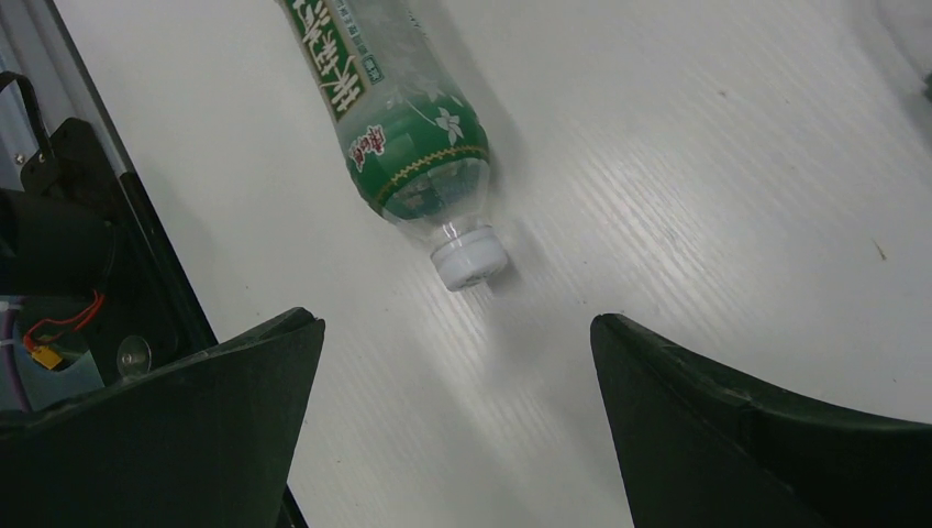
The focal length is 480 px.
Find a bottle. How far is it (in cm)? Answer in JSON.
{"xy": [406, 121], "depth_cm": 19.1}
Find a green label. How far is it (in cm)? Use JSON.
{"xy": [341, 83], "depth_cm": 20.8}
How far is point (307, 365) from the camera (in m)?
0.139
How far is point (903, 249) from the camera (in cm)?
18.6
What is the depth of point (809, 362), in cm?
19.3
